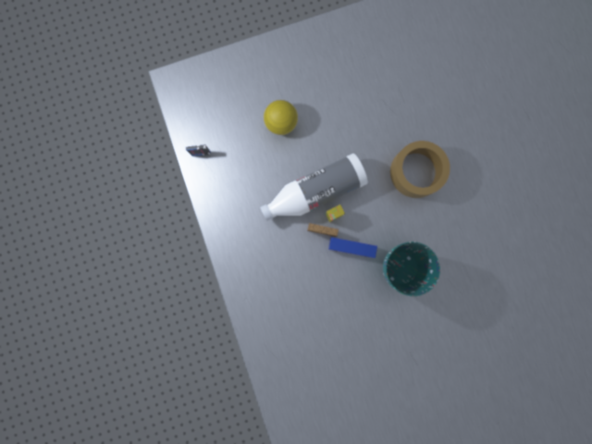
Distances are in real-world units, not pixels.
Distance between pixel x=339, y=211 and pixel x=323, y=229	46 mm
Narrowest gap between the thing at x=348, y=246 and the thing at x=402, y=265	17 mm
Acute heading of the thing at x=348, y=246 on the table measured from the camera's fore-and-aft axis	79 deg
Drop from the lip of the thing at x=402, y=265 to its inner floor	86 mm
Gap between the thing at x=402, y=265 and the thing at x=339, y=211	106 mm
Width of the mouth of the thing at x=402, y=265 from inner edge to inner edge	93 mm
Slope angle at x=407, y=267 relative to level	0 deg
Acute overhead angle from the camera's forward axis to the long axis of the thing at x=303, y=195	64 deg
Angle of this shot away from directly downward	4 deg
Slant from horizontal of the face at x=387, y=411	0 deg
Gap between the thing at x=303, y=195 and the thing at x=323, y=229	20 mm
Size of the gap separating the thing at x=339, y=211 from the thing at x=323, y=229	12 mm
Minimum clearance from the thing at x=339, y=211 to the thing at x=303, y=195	15 mm
